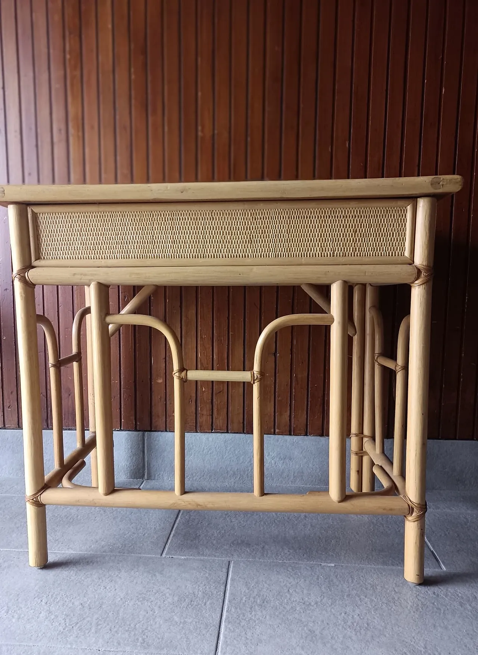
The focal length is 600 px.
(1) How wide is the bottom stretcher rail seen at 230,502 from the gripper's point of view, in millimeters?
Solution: 30 millimeters
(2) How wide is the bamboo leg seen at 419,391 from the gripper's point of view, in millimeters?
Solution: 34 millimeters
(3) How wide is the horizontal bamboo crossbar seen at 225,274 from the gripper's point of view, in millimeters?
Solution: 33 millimeters
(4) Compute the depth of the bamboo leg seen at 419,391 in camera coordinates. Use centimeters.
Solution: 111.0 centimeters
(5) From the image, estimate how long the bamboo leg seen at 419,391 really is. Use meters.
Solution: 0.705 meters
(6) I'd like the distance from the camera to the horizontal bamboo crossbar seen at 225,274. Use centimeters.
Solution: 109.6 centimeters
